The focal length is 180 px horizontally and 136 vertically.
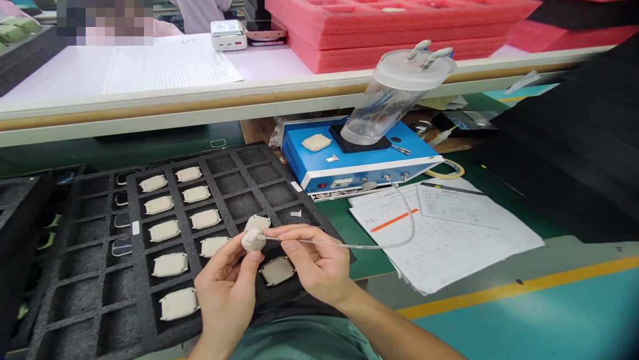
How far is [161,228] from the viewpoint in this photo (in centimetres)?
24.1

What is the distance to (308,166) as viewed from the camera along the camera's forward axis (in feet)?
1.053

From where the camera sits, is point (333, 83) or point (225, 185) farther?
point (225, 185)

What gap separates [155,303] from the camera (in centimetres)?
18.7

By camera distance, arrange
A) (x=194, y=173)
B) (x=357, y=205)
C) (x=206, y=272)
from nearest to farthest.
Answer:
(x=206, y=272) → (x=194, y=173) → (x=357, y=205)

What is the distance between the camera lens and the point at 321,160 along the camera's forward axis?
332 millimetres

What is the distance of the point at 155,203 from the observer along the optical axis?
0.855 ft

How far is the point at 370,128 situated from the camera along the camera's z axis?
1.091 feet

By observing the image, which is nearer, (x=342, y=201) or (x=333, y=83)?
(x=333, y=83)

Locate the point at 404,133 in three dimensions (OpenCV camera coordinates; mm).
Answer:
(160, -121, 418)

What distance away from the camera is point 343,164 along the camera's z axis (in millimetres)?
338

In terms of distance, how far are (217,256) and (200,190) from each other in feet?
0.595

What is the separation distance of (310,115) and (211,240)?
1.382ft

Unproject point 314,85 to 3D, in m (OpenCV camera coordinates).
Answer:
(-0.007, -0.183, 0.269)

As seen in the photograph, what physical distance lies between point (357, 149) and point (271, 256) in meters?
0.284

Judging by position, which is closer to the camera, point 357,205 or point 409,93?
point 409,93

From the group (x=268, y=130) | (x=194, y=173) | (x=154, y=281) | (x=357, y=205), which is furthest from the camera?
(x=268, y=130)

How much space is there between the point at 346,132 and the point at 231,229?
1.013ft

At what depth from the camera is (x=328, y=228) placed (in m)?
0.319

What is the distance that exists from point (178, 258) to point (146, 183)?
206 millimetres

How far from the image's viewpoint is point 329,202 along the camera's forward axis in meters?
0.422

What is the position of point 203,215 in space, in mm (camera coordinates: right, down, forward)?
(-200, 83, 272)

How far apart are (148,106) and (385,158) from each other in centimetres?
39.1
